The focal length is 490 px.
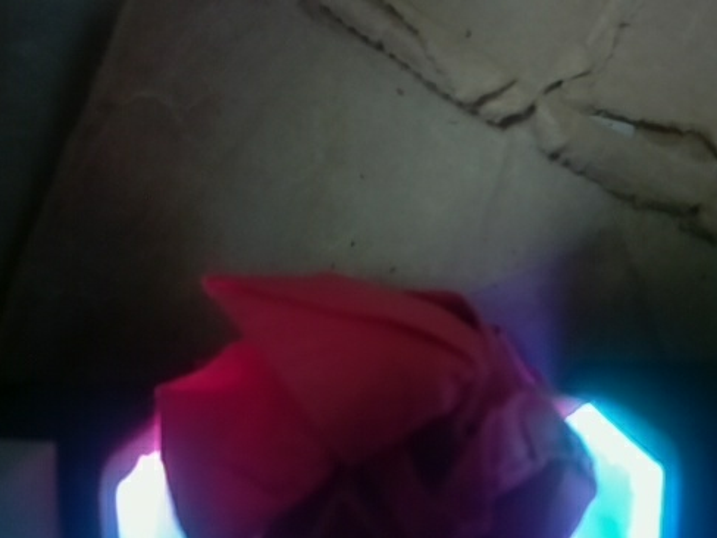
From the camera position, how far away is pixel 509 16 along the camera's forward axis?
0.071m

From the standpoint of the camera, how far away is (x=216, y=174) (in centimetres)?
7.5

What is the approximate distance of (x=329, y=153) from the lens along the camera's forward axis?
0.241 feet

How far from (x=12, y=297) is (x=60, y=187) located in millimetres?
20

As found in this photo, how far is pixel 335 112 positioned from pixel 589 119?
38mm

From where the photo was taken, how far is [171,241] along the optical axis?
0.251 feet

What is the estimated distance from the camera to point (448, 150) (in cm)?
7.1

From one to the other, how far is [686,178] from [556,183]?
0.019 meters

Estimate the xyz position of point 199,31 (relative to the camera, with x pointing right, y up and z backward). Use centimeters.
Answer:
(-2.5, 3.7, -7.3)

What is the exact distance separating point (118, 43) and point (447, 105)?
5.4cm

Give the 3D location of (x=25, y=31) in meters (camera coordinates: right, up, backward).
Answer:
(-0.055, 0.039, -0.074)

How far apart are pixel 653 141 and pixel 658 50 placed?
0.014 metres

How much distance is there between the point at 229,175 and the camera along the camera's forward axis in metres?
0.075

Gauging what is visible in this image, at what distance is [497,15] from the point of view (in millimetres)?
71

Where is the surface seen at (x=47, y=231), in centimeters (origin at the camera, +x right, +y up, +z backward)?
(-5.1, 0.6, -7.7)

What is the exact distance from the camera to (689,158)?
0.219 ft

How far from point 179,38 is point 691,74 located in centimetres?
7.8

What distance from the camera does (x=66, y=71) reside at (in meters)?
0.076
